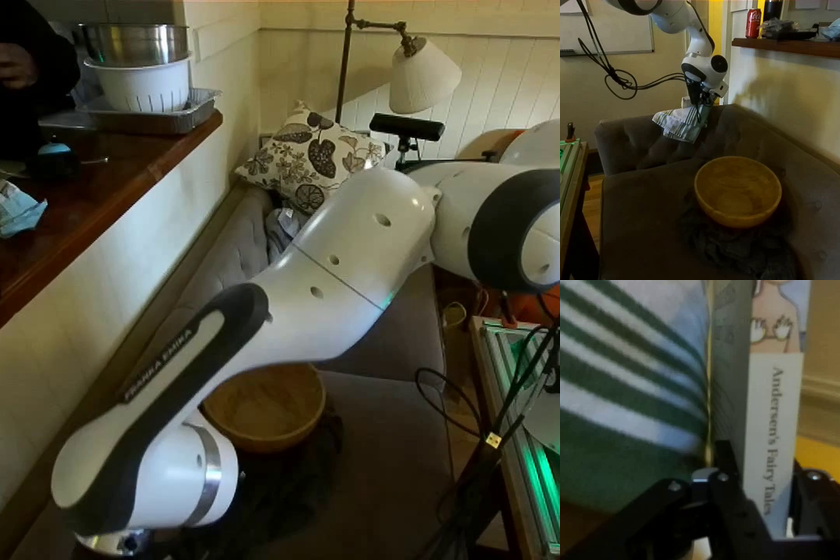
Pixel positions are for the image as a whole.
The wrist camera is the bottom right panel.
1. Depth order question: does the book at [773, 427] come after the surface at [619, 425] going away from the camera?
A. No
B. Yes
A
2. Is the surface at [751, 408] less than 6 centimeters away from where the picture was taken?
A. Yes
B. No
B
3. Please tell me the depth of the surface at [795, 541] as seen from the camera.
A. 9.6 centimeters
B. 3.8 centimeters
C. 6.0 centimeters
A
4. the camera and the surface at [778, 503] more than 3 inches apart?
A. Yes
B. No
A
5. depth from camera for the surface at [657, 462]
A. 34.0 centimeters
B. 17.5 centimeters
B
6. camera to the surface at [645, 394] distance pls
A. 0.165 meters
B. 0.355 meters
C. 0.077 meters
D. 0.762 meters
A
